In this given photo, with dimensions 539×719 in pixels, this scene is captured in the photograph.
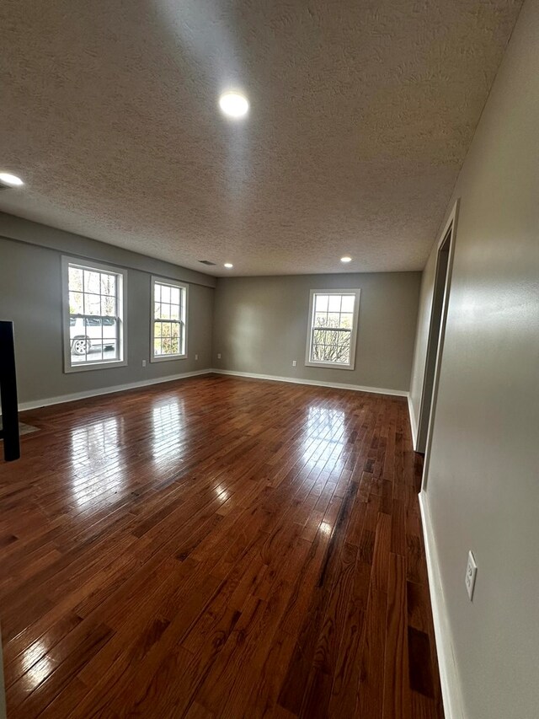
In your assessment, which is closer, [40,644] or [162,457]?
[40,644]

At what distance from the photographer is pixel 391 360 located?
5.91 metres

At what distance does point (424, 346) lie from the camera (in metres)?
3.58

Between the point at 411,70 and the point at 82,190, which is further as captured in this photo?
the point at 82,190

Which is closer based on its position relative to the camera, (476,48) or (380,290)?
(476,48)

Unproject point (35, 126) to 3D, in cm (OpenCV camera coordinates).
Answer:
(-144, -144, 182)

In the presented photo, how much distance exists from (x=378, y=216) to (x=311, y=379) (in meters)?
4.13

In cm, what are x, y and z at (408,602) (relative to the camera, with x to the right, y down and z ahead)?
(66, 115, 140)

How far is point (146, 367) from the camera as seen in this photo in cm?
584

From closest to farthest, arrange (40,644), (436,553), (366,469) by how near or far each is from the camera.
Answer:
(40,644) < (436,553) < (366,469)

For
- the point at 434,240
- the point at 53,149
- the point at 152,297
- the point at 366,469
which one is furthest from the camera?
the point at 152,297

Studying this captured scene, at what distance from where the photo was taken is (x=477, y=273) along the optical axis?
1305 millimetres

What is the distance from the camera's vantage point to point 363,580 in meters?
1.50

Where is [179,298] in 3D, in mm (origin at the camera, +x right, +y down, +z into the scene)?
(-2004, -1355, 6578)

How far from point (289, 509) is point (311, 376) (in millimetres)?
4681

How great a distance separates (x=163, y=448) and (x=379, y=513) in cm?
207

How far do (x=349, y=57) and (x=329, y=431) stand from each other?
3.33m

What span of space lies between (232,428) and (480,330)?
297 centimetres

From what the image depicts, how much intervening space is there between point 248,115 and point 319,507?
8.23 ft

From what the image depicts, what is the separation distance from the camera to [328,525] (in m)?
1.92

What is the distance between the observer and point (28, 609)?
50.2 inches

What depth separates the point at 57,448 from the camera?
288cm

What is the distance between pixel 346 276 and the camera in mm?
6133
